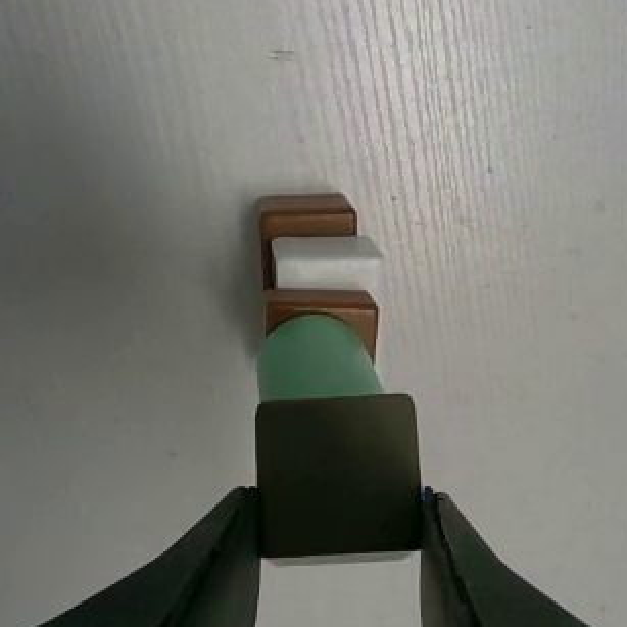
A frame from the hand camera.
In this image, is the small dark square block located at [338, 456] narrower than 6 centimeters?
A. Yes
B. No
A
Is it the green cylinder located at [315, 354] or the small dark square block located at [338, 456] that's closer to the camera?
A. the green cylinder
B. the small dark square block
B
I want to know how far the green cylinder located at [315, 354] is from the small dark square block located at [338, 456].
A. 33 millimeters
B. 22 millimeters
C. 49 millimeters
C
